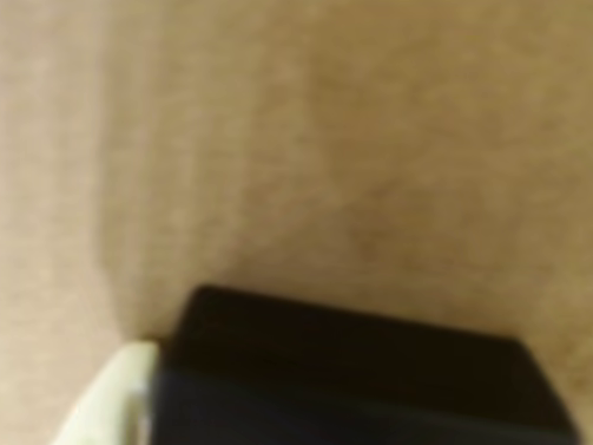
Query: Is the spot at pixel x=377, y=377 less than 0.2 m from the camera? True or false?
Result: True
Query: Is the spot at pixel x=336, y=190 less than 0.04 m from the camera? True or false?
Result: False
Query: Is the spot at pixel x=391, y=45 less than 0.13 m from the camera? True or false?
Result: True
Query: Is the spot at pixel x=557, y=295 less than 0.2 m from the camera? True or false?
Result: True
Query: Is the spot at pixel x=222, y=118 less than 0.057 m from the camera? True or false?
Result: False
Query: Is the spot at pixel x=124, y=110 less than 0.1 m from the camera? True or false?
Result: True
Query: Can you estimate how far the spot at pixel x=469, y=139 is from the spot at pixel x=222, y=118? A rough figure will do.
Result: 0.02 m
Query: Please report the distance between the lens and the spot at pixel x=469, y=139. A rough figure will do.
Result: 0.09 m
